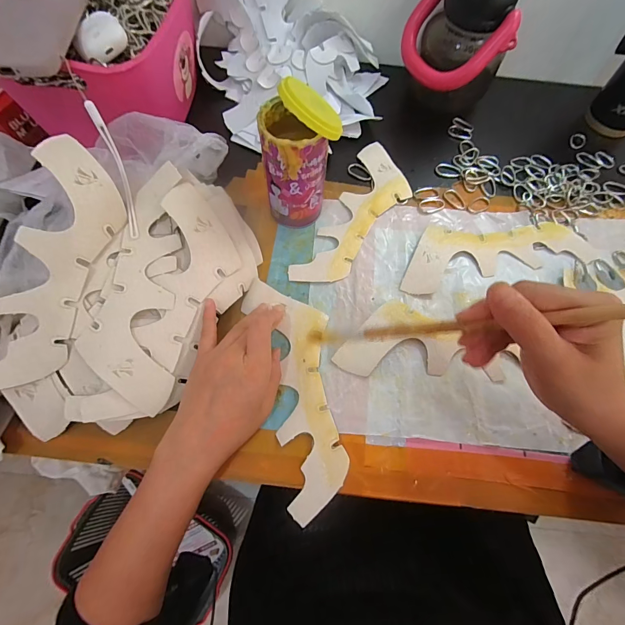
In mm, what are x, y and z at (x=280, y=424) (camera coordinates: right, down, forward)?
(-30, 106, 317)

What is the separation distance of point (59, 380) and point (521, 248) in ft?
1.638

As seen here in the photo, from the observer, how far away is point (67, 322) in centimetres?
29.9

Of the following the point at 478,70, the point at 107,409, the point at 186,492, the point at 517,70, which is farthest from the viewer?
the point at 517,70

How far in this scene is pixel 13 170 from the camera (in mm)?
369

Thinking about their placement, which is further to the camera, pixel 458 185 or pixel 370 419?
pixel 458 185

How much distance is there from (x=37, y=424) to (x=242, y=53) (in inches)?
20.99

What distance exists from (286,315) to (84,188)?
21.5 cm

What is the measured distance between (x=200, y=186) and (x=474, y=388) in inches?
13.44

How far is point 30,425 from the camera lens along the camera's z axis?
0.299 m

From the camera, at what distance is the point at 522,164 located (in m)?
0.454

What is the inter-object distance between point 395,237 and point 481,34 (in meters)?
0.267

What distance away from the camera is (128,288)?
0.312m

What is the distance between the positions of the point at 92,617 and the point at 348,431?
0.772 ft

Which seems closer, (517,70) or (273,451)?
(273,451)

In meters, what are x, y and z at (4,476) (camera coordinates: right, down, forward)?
(-0.868, 0.462, 0.952)

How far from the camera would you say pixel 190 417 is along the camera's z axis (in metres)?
0.278

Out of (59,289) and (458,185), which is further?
(458,185)

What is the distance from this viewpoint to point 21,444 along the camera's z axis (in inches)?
12.11

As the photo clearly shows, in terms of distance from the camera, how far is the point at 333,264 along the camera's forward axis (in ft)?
1.252

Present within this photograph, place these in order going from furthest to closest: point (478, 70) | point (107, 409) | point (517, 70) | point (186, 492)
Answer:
point (517, 70) → point (478, 70) → point (107, 409) → point (186, 492)

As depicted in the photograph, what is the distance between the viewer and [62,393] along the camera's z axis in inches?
11.68

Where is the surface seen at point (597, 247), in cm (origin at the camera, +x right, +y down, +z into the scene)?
(33.8, -7.7, 40.1)
